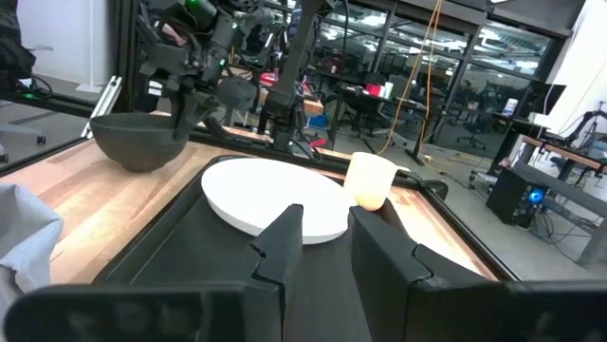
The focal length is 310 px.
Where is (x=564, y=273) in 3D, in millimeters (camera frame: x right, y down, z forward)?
(2049, 807, 2387)

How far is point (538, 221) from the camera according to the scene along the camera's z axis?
3179 mm

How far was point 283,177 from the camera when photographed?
59.8cm

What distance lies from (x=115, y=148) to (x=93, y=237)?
165 mm

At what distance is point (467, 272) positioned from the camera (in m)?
0.062

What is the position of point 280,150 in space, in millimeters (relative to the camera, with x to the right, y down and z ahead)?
(-53, -45, 727)

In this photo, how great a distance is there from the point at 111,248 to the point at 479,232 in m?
3.004

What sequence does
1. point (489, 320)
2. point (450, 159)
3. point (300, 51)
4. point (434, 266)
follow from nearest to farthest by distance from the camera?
1. point (489, 320)
2. point (434, 266)
3. point (300, 51)
4. point (450, 159)

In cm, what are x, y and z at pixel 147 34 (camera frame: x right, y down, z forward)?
(-31.8, -27.6, 62.6)

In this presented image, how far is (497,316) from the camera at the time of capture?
0.037m

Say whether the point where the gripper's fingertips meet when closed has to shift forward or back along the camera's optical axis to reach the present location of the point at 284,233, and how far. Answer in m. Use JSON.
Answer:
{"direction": "back", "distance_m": 0.027}

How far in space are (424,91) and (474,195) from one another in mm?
1627

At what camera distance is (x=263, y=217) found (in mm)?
456

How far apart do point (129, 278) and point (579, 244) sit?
12.815 feet

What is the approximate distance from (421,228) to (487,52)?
476.8 centimetres

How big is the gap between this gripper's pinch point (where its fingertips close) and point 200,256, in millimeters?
291

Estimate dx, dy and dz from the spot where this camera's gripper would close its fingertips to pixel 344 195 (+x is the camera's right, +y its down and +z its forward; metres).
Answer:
(0.064, 0.027, 0.443)

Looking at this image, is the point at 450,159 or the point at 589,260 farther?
the point at 450,159

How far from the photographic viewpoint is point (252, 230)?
40.5cm

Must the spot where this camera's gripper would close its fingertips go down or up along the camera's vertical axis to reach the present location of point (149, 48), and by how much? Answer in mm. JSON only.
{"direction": "up", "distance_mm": 200}

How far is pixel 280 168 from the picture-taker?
0.616 m

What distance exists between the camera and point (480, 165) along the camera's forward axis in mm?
4553

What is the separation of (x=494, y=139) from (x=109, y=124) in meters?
5.212

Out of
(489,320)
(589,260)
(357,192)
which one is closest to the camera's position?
(489,320)

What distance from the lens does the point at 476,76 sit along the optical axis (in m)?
4.399

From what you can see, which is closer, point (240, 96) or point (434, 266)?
point (434, 266)

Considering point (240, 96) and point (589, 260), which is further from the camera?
point (589, 260)
